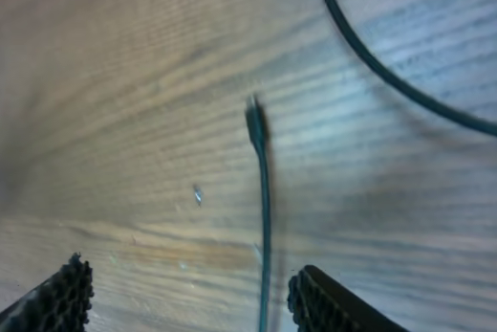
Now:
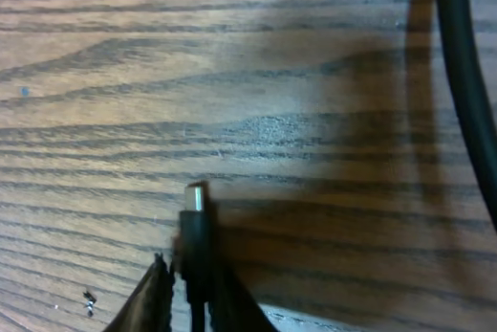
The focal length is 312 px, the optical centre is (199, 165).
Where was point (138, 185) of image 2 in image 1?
[219, 112]
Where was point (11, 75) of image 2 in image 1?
[149, 79]
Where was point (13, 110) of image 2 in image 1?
[150, 97]
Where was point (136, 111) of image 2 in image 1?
[214, 76]
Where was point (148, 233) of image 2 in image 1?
[228, 138]
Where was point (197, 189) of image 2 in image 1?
[250, 103]
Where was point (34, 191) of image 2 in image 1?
[163, 138]
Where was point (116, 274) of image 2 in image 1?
[212, 170]
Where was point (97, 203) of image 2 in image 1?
[198, 131]
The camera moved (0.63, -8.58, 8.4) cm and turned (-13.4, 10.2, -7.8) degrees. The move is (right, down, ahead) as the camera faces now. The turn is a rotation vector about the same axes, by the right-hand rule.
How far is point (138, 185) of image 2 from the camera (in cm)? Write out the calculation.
Match in image 1: (219, 112)
Lens distortion: small
Without the rotation = (219, 112) rotated by (13.4, -10.2, 7.8) degrees = (175, 32)
Disparity in y = 32 - 185 = -153 px
Pixels from centre = 32 - 165 = -133 px
Depth = (focal length × move down - pixels from centre × move ahead) / disparity = (312 × (-8.58) - (-133) × 8.4) / (-153) = (-2676.96 - (-1117.2)) / (-153) = -1559.76 / (-153) = 10.2 cm
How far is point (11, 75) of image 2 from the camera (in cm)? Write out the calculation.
Match in image 1: (149, 79)
Lens distortion: small
Without the rotation = (149, 79) rotated by (13.4, -10.2, 7.8) degrees = (101, -24)
Disparity in y = -24 - 75 = -99 px
Pixels from centre = -24 - 165 = -189 px
Depth = (focal length × move down - pixels from centre × move ahead) / disparity = (312 × (-8.58) - (-189) × 8.4) / (-99) = (-2676.96 - (-1587.6)) / (-99) = -1089.36 / (-99) = 11.0 cm
